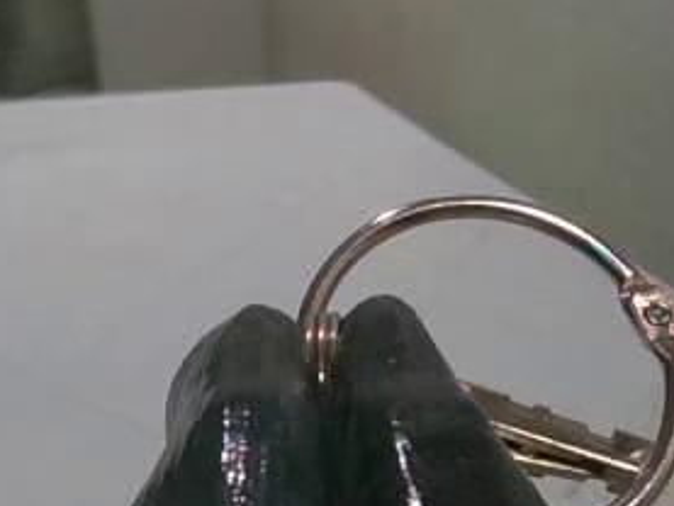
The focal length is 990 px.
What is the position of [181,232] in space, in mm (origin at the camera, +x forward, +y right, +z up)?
(557, -90, 11)

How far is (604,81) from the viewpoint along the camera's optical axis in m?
0.916

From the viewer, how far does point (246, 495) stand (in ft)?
0.216

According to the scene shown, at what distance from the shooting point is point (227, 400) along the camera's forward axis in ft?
0.245

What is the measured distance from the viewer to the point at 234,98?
0.905 m

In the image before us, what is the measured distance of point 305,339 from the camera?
0.100 m

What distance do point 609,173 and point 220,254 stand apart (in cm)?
49.7

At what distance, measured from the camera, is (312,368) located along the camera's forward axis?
0.307ft

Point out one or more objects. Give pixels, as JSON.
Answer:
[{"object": "silver key ring", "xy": [607, 283]}]

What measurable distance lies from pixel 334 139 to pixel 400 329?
0.714 meters

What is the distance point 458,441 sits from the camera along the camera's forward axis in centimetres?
7.2

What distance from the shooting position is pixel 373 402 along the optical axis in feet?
0.254

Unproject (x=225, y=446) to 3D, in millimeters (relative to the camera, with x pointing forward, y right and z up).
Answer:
(70, -8, -14)
